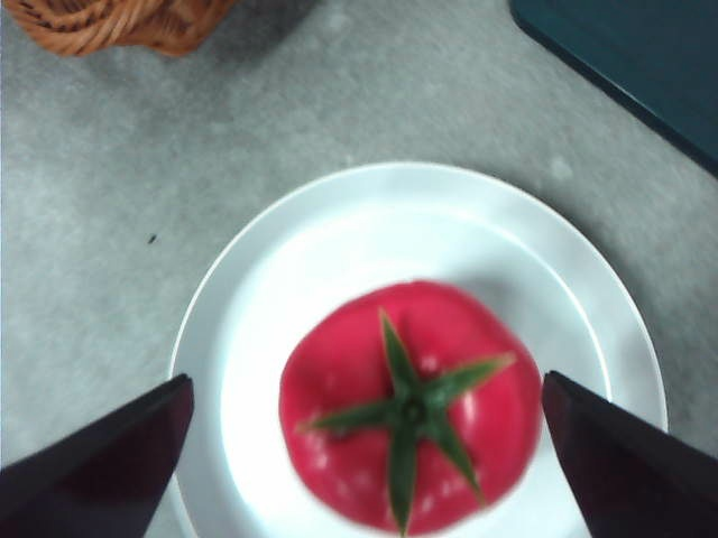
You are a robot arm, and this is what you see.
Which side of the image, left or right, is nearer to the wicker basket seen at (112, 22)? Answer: left
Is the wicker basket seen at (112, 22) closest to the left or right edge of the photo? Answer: left
